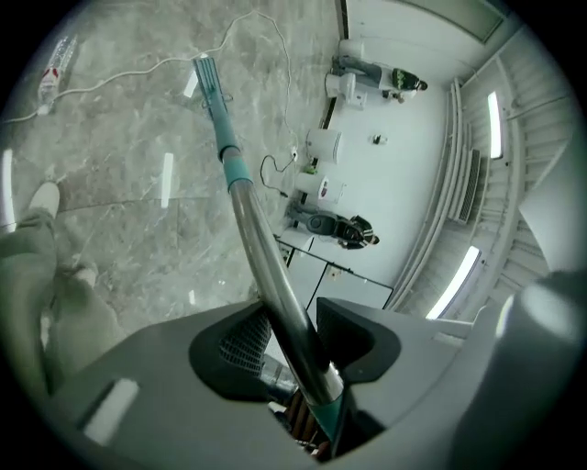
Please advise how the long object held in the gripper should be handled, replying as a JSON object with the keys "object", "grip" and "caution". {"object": "metal pole with teal fittings", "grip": "Hold the shaft firmly between the jaws so that it does not slip or rotate.", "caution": "Move it slowly and keep its far end clear of the cable and the people nearby."}
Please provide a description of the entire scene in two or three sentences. A wide-angle view, turned on its side, shows a gripper holding a shiny metal pole with teal fittings above a grey, marble-patterned floor. A pale cable and a bottle-like item with red markings lie on the floor, and a person's legs and shoes are visible at the left. Two people are near a white wall in the background, and bright strip lights hang from the ceiling.
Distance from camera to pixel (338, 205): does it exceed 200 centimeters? yes
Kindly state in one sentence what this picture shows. The picture shows a gripper holding a long metal pole with teal fittings in a room with a glossy grey floor and people nearby.
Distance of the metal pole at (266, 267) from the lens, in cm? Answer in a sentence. Measured from the camera, the metal pole at (266, 267) is 10 centimeters away.
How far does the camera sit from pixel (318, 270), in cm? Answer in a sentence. The photo places pixel (318, 270) at a depth of 213 centimeters.
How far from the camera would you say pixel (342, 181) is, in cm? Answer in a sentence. Along the camera's viewing axis, pixel (342, 181) is 247 centimeters out.
